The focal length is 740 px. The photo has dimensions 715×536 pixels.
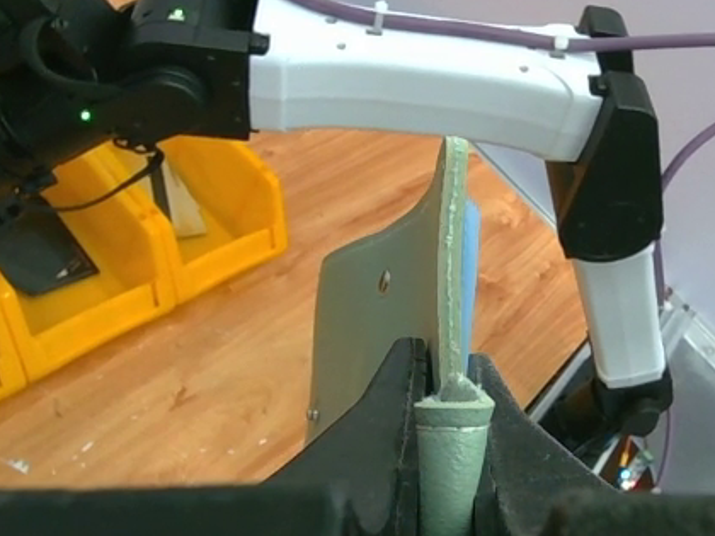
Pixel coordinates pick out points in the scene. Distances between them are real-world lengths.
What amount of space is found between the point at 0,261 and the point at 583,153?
0.439 meters

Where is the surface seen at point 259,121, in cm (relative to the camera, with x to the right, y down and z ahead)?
(-4.7, -7.3, 37.5)

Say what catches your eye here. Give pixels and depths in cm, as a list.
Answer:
- card holder (375,308): 18.2 cm

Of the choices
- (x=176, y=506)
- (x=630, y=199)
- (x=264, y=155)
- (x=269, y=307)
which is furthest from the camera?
(x=264, y=155)

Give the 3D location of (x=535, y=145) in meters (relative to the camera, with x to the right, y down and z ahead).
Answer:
(0.097, -0.066, 0.389)

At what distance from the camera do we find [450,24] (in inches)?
14.72

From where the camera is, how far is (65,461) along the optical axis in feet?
1.728

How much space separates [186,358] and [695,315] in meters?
0.654

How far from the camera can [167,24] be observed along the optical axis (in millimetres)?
352

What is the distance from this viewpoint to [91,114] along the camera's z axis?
0.375 meters

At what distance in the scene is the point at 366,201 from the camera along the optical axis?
79.3cm

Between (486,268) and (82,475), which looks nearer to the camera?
(82,475)

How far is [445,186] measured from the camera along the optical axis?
142 millimetres

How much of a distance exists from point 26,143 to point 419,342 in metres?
0.325

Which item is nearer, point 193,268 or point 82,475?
point 82,475

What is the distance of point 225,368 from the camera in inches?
24.16

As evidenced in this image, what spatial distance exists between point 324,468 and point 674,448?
2.606 feet

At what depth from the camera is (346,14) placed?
0.370m
